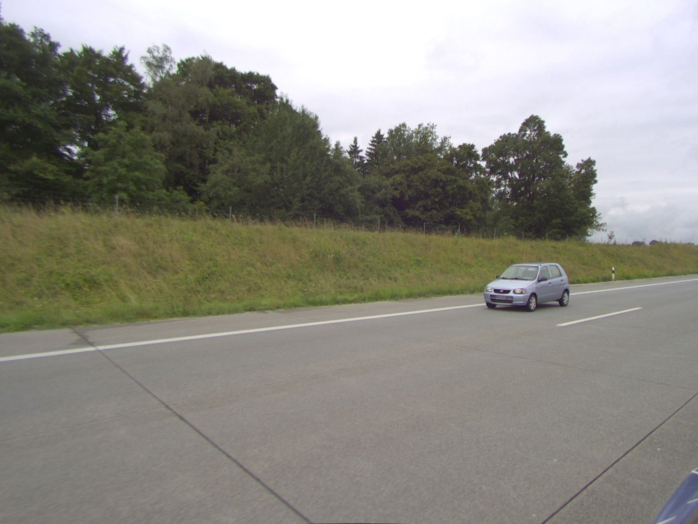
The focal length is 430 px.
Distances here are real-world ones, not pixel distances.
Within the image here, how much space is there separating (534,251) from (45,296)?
35.0 m

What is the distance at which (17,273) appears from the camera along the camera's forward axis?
44.3ft

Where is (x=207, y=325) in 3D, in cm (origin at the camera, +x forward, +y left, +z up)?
(993, 320, -138)

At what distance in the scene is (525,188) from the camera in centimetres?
6238

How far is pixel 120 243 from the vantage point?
642 inches

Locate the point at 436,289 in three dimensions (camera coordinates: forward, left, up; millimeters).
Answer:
(19371, -3956, -1170)

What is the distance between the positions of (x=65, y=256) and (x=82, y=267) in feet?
3.02

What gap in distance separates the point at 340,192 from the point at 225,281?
1839 centimetres

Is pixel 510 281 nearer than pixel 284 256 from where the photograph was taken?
Yes

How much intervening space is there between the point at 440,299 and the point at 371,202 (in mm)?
23383

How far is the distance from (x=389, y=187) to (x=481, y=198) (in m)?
11.5

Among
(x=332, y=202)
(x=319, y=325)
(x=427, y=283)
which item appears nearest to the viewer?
(x=319, y=325)

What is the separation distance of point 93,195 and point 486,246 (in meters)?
26.8

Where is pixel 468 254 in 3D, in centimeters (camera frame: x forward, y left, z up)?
(2992, -836, 52)

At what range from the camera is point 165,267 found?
1670 centimetres

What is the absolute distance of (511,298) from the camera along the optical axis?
1316cm

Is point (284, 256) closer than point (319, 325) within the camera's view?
No

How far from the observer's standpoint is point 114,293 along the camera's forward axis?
14181mm

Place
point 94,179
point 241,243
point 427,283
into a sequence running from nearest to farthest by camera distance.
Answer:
point 241,243 < point 427,283 < point 94,179

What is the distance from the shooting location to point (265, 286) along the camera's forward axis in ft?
57.4

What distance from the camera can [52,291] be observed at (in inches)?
531

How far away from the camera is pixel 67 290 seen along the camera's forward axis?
13702 mm
